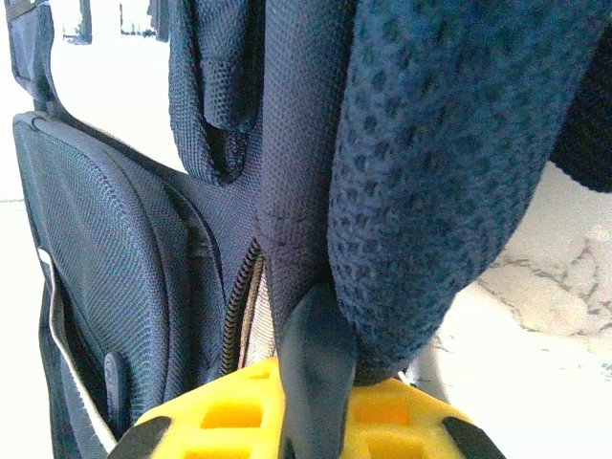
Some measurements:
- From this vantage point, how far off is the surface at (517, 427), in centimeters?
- Roughly 9.7 cm.
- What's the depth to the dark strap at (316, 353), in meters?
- Roughly 0.065 m from the viewpoint.
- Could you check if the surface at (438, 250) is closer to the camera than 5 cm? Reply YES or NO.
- NO
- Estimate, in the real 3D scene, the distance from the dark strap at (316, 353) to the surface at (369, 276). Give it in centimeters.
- Approximately 1.6 cm.
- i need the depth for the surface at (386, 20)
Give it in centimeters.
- 4.8 cm.
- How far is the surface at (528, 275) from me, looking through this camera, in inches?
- Somewhere near 3.5 in.
